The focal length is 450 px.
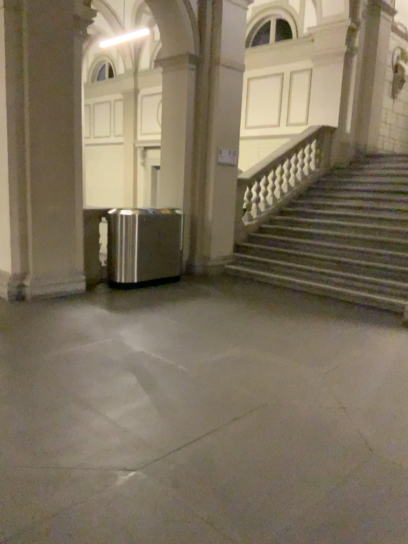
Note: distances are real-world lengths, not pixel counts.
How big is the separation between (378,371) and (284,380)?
78cm

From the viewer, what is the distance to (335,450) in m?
2.43

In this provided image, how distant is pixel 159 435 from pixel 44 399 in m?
0.83

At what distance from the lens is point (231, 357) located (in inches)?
146

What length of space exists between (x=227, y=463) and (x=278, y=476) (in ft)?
0.84

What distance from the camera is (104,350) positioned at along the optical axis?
12.1ft

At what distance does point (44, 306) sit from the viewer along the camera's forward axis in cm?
487

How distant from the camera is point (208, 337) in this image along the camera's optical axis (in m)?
4.12

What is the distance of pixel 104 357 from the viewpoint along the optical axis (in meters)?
3.56

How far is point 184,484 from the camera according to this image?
82.8 inches

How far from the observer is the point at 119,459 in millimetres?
2273

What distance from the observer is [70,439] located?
2.41 meters

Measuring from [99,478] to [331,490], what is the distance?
1081 mm

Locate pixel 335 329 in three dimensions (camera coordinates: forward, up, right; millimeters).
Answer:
(4484, -627, 1312)

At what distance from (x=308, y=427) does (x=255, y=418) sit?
12.3 inches

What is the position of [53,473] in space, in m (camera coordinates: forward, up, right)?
(2.13, -0.98, -0.71)

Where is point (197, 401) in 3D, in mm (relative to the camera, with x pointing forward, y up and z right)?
(2918, -873, -36)
